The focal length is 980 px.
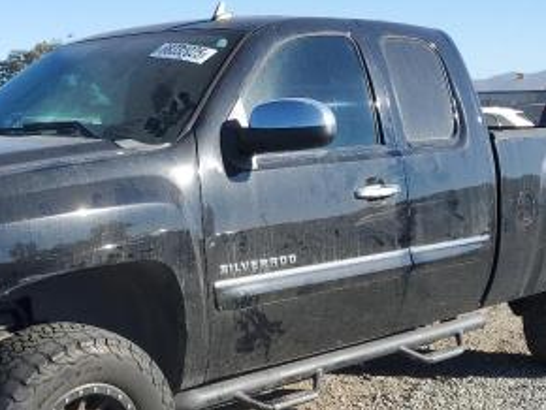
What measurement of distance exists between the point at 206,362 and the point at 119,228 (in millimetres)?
718

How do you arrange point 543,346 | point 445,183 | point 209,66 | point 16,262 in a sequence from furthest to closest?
point 543,346
point 445,183
point 209,66
point 16,262

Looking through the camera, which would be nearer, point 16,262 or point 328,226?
point 16,262

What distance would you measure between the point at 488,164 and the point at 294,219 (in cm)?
148

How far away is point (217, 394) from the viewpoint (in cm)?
372

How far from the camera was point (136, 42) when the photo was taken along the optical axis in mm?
4418

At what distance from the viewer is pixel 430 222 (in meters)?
4.57

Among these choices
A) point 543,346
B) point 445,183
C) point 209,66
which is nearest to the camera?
point 209,66

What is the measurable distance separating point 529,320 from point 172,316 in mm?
2983

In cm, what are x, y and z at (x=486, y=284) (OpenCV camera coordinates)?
(107, 41, 506)

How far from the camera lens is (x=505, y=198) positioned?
5.07 m

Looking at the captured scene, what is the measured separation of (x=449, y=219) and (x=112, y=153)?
1898mm

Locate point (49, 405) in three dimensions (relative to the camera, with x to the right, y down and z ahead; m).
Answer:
(-0.70, 0.63, 3.00)

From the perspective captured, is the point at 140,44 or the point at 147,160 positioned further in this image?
the point at 140,44

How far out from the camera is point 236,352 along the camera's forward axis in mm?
3767

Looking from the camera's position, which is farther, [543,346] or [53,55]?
[543,346]

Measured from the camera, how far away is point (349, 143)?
430cm

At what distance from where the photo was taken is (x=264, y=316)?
3.82 meters

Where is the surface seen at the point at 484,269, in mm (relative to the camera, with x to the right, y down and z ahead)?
(1043, 328, 4981)

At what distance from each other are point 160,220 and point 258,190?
516 millimetres

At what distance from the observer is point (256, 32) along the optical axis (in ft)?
13.6

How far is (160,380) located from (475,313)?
7.73 feet

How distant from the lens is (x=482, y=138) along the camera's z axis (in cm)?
501
